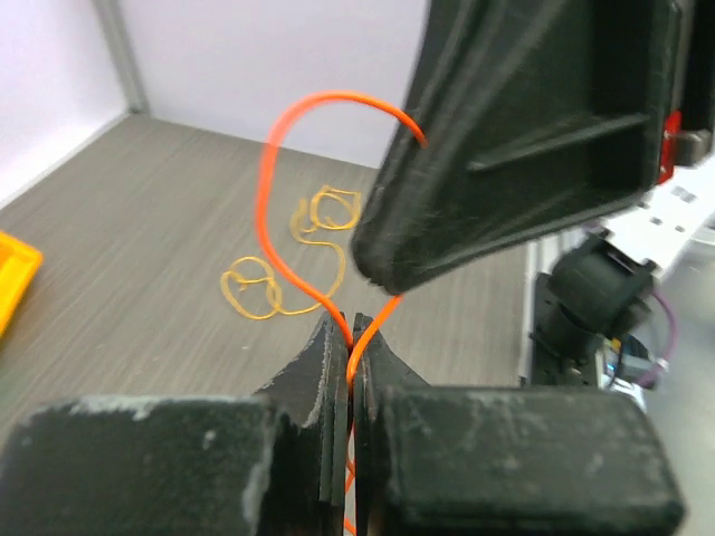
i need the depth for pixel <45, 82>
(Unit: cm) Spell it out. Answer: sixty-four centimetres
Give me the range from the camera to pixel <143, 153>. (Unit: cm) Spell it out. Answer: seventy centimetres
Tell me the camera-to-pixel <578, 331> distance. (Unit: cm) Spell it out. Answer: forty-four centimetres
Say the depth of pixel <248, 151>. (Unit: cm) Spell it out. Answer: seventy-two centimetres
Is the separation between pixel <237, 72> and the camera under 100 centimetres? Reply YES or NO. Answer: YES
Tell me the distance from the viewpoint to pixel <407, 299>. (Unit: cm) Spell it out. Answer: fifty-three centimetres
